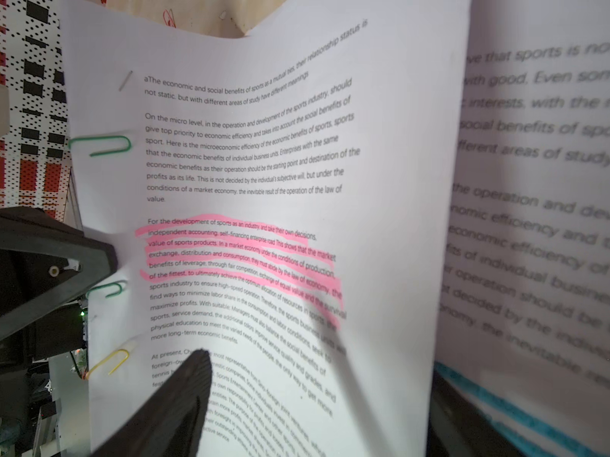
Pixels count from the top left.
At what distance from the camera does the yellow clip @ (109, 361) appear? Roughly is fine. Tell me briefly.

The camera is separated from the yellow clip @ (109, 361) by 149 millimeters.

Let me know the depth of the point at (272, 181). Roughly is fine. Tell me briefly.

In camera coordinates, the point at (272, 181) has a depth of 133 millimeters.

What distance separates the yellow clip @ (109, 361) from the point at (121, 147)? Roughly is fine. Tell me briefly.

The yellow clip @ (109, 361) and the point at (121, 147) are 117 millimeters apart.

